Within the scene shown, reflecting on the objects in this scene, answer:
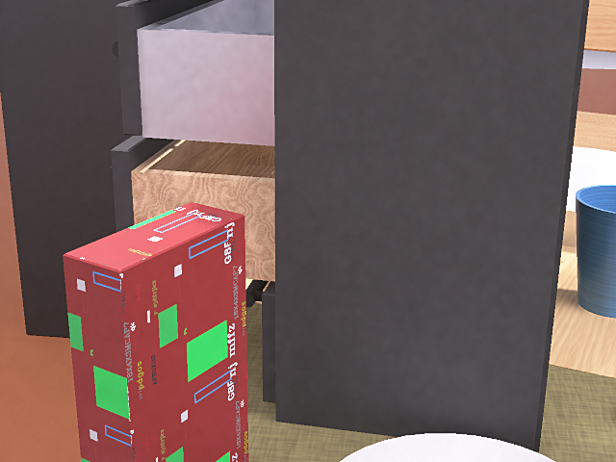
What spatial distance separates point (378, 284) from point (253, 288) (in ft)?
0.489

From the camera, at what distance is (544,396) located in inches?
22.93

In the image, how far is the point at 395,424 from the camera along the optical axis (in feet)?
1.997

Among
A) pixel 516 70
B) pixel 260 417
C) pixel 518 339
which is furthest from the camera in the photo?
pixel 260 417

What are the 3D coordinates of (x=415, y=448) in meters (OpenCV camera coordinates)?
(0.066, 0.133, 0.578)

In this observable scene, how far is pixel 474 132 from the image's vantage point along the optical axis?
1.745 feet

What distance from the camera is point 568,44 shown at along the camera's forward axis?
505 millimetres

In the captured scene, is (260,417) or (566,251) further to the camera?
(566,251)

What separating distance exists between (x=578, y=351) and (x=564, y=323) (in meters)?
0.048

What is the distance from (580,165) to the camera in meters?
1.103

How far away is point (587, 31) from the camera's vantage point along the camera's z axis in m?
2.120

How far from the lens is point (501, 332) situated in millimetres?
570

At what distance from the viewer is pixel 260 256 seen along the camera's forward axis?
601 millimetres

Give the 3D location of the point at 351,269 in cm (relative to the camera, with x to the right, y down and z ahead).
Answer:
(2.7, 2.4, 57.8)

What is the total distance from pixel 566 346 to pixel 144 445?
1.276 ft

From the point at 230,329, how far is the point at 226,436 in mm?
64

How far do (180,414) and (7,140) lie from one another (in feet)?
5.209

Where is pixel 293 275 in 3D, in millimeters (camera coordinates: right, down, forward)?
(-9, 28, 588)

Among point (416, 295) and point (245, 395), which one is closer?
point (245, 395)

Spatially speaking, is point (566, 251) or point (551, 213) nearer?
point (551, 213)

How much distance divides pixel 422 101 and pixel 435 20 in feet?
0.150

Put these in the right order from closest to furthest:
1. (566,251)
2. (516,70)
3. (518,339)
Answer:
(516,70) < (518,339) < (566,251)

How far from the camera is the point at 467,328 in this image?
0.574 meters
